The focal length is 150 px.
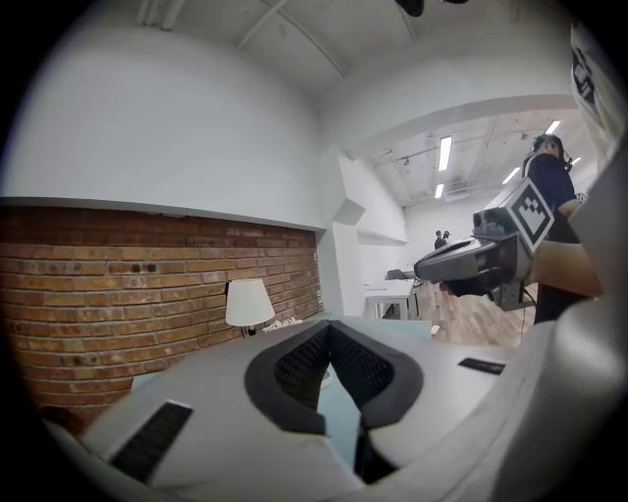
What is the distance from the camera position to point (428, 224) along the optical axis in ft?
13.736

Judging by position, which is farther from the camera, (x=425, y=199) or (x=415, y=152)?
(x=425, y=199)

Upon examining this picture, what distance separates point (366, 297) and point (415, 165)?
3.137 m

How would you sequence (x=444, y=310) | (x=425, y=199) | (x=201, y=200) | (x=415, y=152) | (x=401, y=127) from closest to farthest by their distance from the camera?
(x=201, y=200)
(x=401, y=127)
(x=444, y=310)
(x=415, y=152)
(x=425, y=199)

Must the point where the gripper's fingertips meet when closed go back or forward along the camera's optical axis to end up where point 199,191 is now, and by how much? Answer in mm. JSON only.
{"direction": "forward", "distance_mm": 372}

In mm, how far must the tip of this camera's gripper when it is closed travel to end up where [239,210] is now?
680

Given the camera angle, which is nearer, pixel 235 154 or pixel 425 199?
pixel 235 154

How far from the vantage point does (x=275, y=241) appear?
91.0 centimetres

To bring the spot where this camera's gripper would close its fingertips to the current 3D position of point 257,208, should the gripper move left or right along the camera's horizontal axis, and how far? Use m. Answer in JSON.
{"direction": "left", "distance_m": 0.331}

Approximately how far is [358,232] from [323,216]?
77.3cm

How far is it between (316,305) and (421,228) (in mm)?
4729

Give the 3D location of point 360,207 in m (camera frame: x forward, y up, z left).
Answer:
(1.235, 0.347, -0.335)

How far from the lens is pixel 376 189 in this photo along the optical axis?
2535 mm

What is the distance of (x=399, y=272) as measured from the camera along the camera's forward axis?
247.1cm

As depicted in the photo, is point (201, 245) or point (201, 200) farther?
point (201, 245)

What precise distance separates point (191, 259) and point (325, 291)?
905 mm

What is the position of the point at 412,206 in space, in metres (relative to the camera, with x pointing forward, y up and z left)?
(4.498, 1.398, -3.087)

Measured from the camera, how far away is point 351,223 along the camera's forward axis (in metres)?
1.326

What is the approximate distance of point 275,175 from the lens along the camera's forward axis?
0.813m

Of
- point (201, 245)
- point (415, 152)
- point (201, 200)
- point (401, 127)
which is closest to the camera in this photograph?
point (201, 200)

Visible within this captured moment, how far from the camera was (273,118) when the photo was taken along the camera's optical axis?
843 mm

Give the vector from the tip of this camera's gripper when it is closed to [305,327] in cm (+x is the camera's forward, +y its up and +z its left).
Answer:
(-1.6, -0.2, 1.9)

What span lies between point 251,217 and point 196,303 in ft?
1.555

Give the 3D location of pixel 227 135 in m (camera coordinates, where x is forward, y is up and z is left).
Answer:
(0.583, 0.582, 0.493)

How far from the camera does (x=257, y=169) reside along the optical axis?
0.719 m

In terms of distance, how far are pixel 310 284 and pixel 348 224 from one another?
0.629m

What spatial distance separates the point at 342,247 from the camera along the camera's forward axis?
1174 mm
